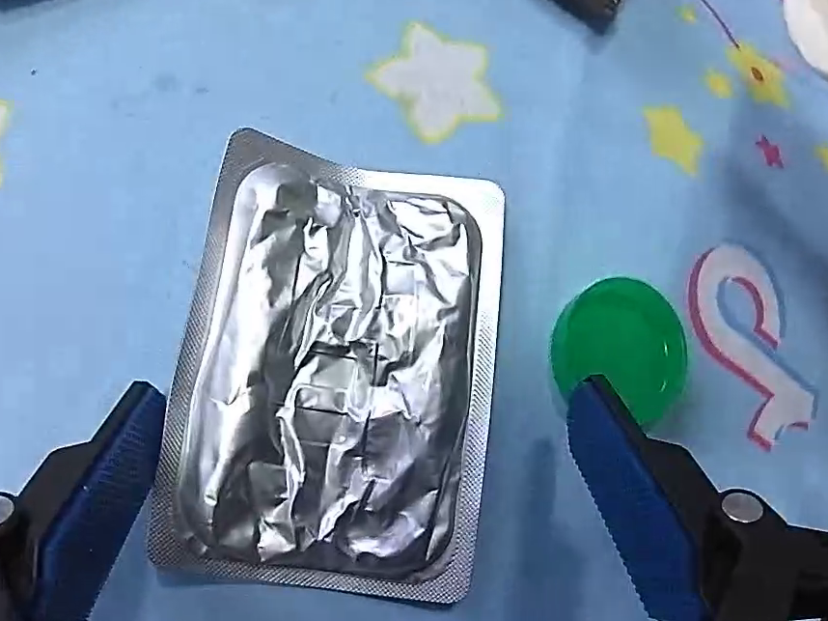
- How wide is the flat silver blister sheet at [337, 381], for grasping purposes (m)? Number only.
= 0.070
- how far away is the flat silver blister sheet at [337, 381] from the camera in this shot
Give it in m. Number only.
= 0.122
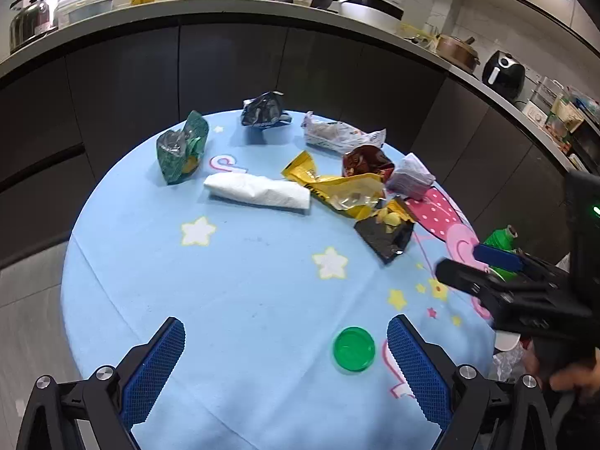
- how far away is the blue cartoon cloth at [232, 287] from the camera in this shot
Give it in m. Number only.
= 0.216
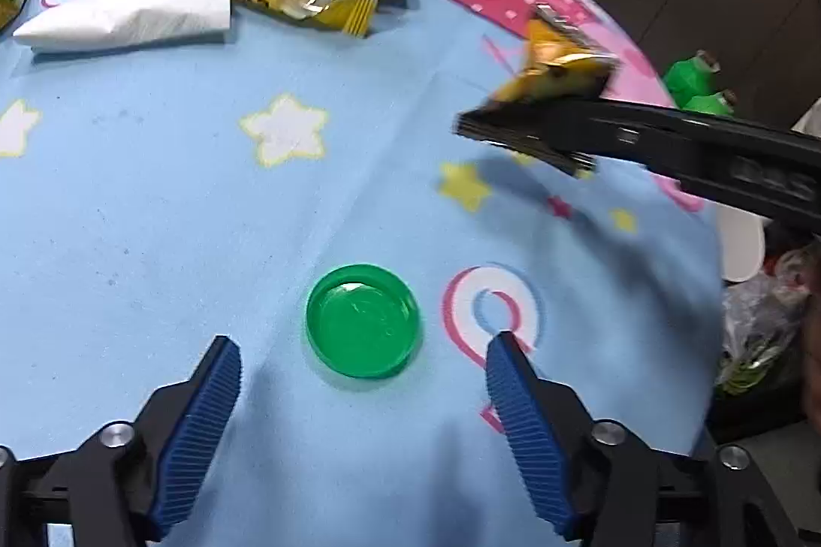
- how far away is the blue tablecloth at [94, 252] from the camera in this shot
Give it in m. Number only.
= 0.146
